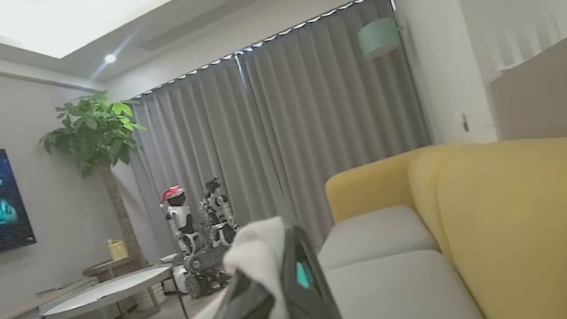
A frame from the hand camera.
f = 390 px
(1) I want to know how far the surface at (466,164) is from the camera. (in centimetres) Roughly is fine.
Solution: Approximately 105 cm.
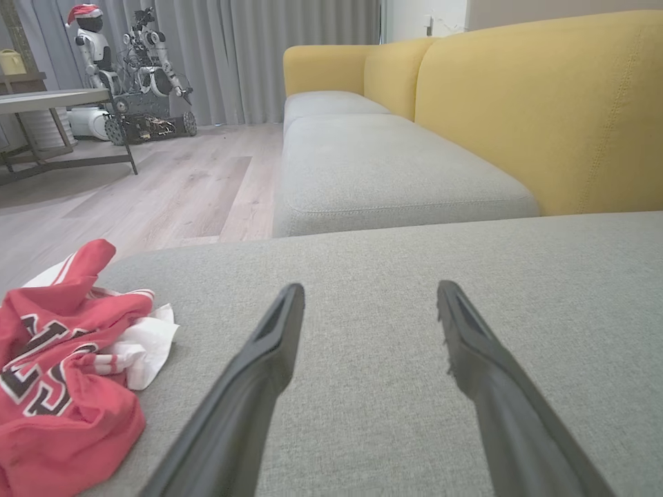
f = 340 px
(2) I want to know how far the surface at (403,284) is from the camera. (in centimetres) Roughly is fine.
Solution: Approximately 34 cm.
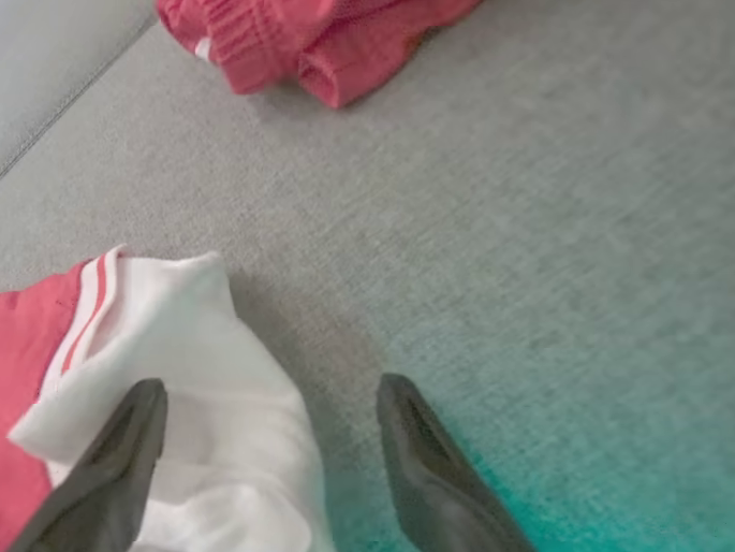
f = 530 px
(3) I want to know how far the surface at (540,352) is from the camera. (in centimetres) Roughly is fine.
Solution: Approximately 10 cm.
